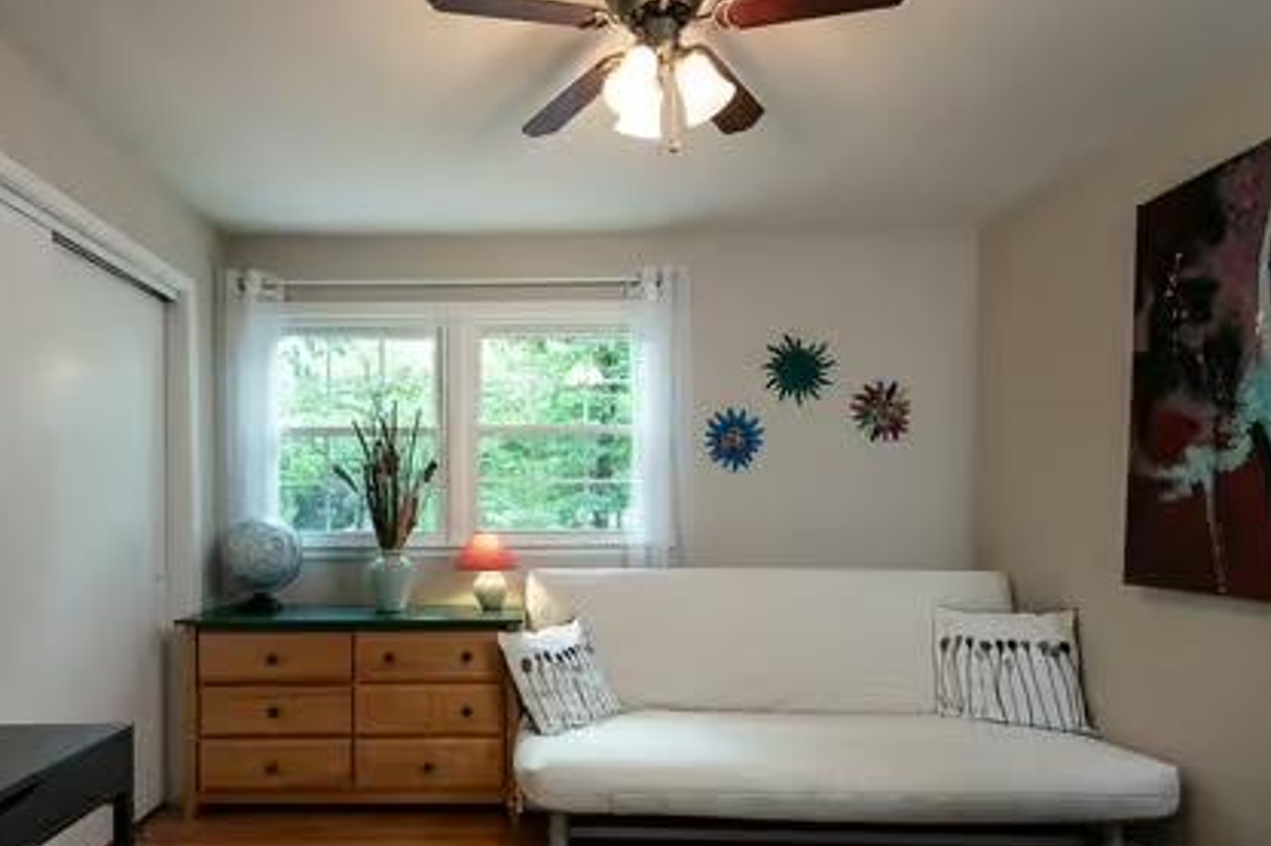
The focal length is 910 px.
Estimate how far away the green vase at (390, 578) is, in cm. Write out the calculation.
Endpoints: (392, 550), (392, 613)
Actual span: about 24.3 cm
Apparent span = 613 - 550 = 63 px
Depth = focal length * actual span / apparent span = 910 * 24.3 / 63 = 351.0 cm
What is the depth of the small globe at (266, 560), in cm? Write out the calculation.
Endpoints: (220, 554), (302, 554)
Actual span: about 32.0 cm
Apparent span = 302 - 220 = 82 px
Depth = focal length * actual span / apparent span = 910 * 32.0 / 82 = 355.1 cm
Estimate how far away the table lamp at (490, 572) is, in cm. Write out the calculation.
Endpoints: (486, 532), (486, 611)
Actual span: about 31.1 cm
Apparent span = 611 - 532 = 79 px
Depth = focal length * actual span / apparent span = 910 * 31.1 / 79 = 358.2 cm
